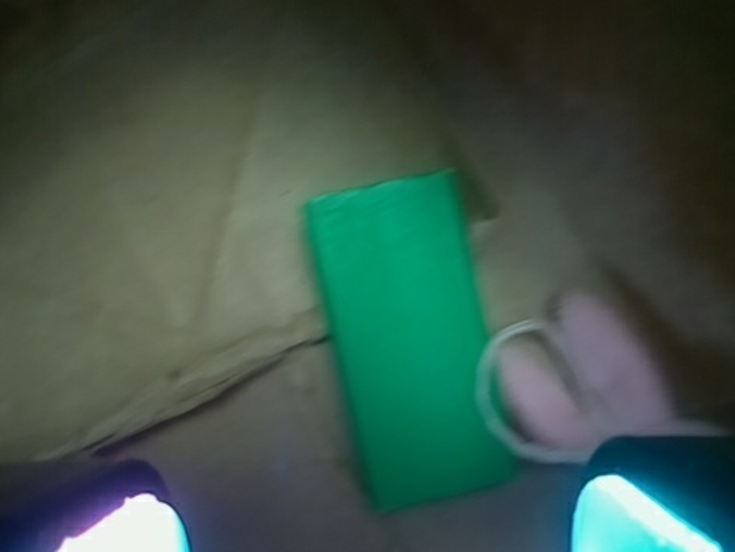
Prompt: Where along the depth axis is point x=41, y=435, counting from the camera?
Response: 4.1 in

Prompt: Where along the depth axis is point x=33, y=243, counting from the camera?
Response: 4.4 in

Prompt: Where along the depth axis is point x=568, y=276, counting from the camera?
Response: 4.7 in

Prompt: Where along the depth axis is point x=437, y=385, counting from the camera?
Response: 4.3 in

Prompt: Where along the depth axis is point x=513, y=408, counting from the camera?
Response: 4.4 in

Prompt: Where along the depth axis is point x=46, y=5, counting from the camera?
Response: 4.8 in

